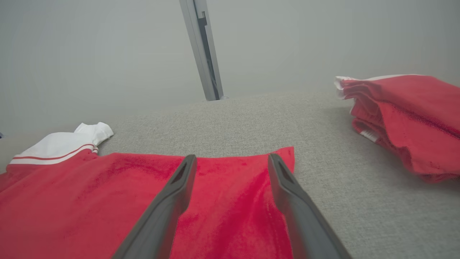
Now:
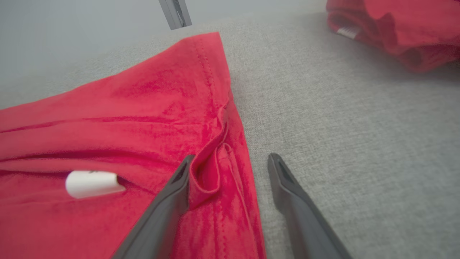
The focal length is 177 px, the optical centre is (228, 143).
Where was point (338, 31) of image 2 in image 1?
[361, 133]
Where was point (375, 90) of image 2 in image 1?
[396, 196]
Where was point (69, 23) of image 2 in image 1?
[117, 76]
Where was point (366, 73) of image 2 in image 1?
[388, 179]
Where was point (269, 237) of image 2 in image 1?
out of view
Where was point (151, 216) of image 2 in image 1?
on the gripper
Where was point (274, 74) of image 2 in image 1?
[314, 170]
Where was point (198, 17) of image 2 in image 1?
[227, 81]
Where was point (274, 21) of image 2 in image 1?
[305, 113]
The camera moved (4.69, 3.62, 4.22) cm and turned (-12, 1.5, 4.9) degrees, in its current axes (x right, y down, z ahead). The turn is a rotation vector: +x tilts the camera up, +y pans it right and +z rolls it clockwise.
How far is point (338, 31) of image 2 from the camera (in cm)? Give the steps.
In image 1: (361, 133)
Lens distortion: small
With the camera's turn undone = (361, 133) rotated by (12, -1.5, -4.9) degrees = (356, 84)
Shift in y = 84 - 31 = 53 px
Pixels from centre = 84 - 143 = -59 px
Depth = (focal length * move down - pixels from centre * move ahead) / shift = (177 * 3.62 - (-59) * 4.22) / 53 = (640.74 - (-248.98)) / 53 = 889.72 / 53 = 16.8 cm
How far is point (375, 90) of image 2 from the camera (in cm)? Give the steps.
In image 1: (396, 196)
Lens distortion: too large to triangulate
Depth by eye ≈ 11.3 cm
